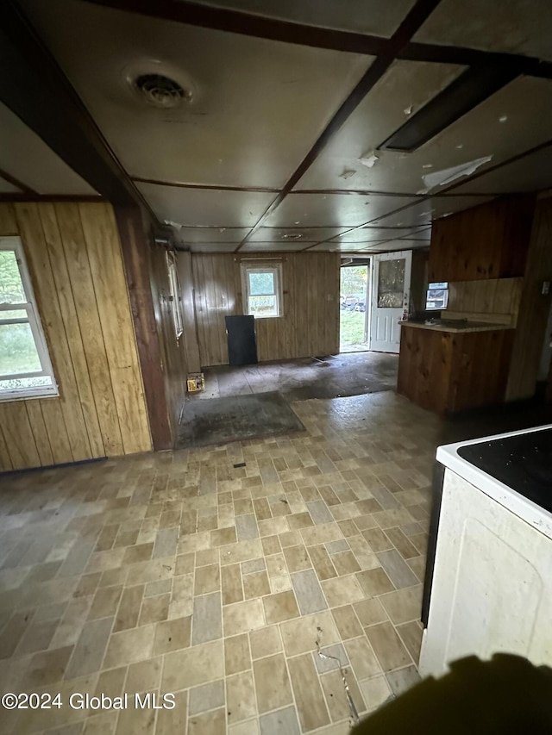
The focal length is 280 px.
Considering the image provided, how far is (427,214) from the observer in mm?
3072

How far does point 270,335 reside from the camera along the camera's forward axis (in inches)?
234

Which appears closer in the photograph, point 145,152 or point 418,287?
point 145,152

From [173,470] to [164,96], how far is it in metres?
2.37

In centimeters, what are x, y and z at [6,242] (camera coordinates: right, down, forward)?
(-199, -92, 210)

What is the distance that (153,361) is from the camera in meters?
2.53

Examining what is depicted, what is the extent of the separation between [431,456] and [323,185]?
2.35 m

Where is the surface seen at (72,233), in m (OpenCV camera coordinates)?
(-1.55, -1.03, 2.17)

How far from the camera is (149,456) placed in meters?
2.64

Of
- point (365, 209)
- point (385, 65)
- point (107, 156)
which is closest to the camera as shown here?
point (385, 65)

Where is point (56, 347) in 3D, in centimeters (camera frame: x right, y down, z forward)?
(-180, -16, 233)

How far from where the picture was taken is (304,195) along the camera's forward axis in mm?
2295

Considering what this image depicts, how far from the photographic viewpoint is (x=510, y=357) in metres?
3.18

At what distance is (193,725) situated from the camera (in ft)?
3.22

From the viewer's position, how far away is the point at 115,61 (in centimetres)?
91

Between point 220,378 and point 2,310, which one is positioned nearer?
point 2,310

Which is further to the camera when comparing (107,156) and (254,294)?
(254,294)

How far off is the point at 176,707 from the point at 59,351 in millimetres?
2369

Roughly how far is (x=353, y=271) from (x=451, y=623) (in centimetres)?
1114

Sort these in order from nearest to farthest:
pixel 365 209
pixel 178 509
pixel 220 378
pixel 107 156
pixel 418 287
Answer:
1. pixel 107 156
2. pixel 178 509
3. pixel 365 209
4. pixel 220 378
5. pixel 418 287

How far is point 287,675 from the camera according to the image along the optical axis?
111 centimetres

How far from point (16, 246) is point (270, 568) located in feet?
9.22

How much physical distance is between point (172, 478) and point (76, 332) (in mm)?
1436
